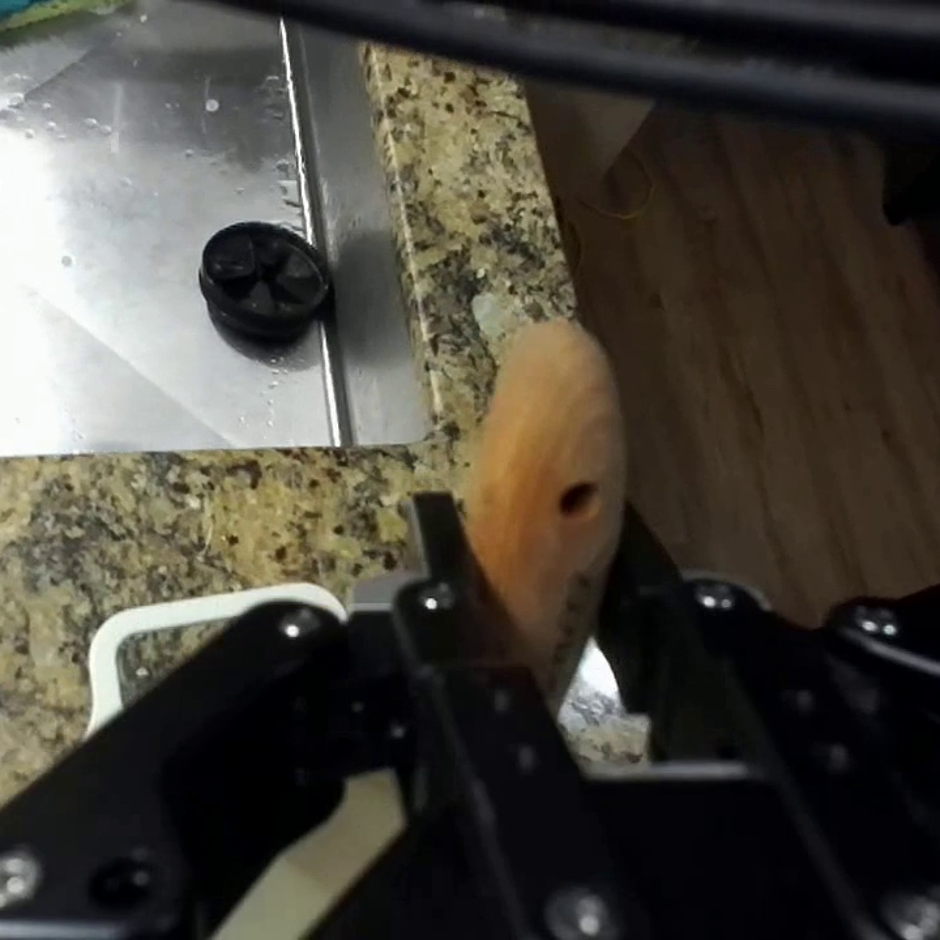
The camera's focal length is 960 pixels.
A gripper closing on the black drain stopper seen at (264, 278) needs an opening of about 86 mm.
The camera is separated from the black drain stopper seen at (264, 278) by 623 mm.
